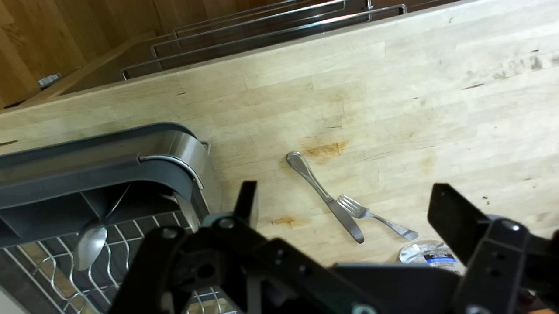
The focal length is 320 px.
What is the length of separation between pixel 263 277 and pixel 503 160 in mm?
595

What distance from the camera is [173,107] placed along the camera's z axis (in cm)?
44.9

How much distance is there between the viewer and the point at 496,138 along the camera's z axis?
520 mm

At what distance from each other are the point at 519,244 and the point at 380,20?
0.386 m

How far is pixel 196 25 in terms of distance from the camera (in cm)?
122.8

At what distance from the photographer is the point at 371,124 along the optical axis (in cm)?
49.1

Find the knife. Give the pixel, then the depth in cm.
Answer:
(329, 200), 55.8 cm

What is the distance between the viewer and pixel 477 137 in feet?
1.694

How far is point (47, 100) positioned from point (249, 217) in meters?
0.448

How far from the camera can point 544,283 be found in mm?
112

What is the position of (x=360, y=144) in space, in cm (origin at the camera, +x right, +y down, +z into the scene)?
(12.5, -2.2, 50.8)

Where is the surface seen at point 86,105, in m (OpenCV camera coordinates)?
(-0.267, -0.072, 0.436)

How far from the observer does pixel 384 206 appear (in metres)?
0.579

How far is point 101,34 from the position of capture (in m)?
1.225

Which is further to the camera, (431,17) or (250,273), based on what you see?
(431,17)

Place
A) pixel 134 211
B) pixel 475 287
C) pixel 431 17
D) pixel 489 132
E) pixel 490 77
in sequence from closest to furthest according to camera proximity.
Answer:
pixel 475 287
pixel 134 211
pixel 431 17
pixel 490 77
pixel 489 132

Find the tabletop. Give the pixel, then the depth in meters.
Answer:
(436, 131), 0.506 meters

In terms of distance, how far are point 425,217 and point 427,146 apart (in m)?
0.157

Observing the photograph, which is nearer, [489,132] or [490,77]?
[490,77]
